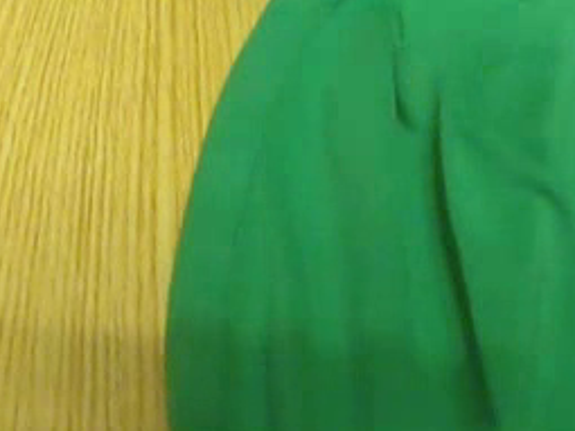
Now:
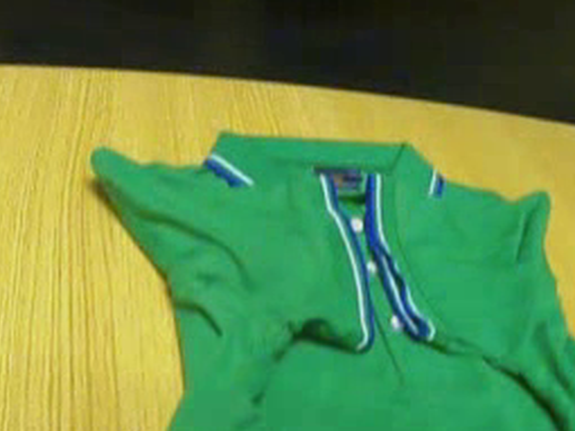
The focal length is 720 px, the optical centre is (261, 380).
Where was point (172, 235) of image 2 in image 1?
out of view
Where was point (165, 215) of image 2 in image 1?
out of view
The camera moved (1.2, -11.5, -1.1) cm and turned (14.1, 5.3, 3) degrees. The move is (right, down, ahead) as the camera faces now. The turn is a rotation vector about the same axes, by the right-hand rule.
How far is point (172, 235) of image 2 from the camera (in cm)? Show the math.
In image 1: out of view, so can't triangulate
Depth by eye ≈ 32.2 cm
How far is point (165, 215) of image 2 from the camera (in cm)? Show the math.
In image 1: out of view, so can't triangulate
Depth by eye ≈ 32.4 cm
